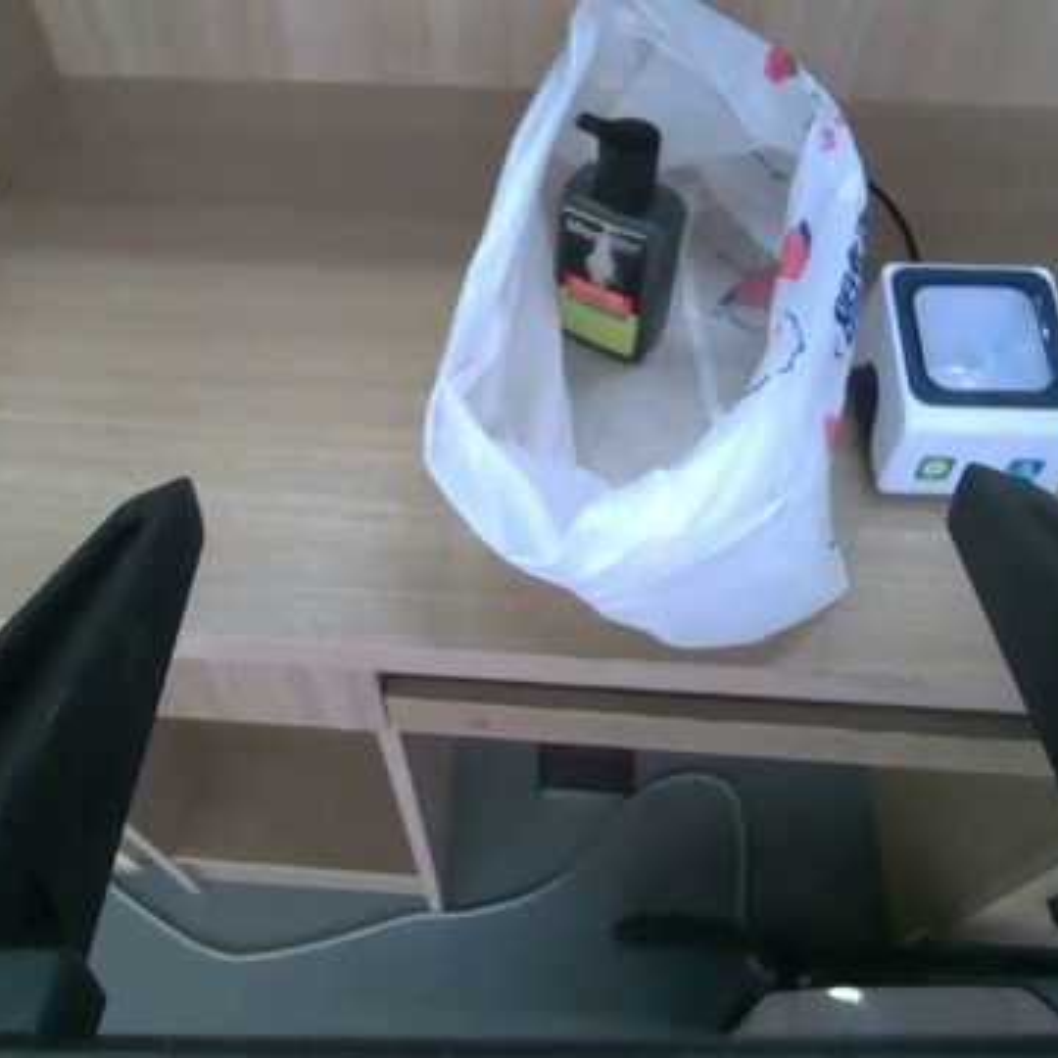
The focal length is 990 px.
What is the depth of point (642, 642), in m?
0.45
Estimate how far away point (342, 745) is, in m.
1.02
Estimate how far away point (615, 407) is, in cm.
52.7
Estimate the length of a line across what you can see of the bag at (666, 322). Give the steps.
Real size: about 17.2 cm
Edge pixels: (457, 311), (851, 332)
Apparent size = sqrt((851 - 457)^2 + (332 - 311)^2) = 395 px
